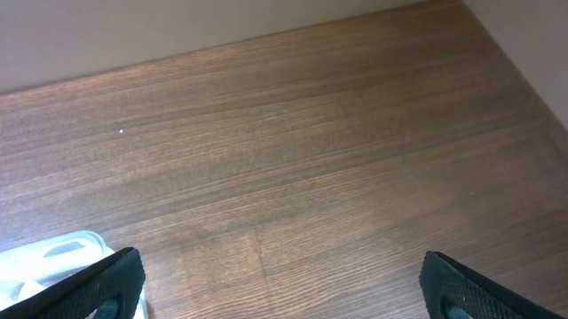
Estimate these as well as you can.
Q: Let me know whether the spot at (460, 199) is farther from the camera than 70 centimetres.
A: no
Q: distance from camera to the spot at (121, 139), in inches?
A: Estimated at 14.8 inches.
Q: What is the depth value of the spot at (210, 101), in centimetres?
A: 40.7 centimetres or so.
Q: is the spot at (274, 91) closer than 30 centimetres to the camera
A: no
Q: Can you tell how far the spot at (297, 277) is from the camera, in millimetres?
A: The camera is 324 millimetres from the spot at (297, 277).
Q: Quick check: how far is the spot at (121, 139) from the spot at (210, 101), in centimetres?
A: Roughly 12.8 centimetres.
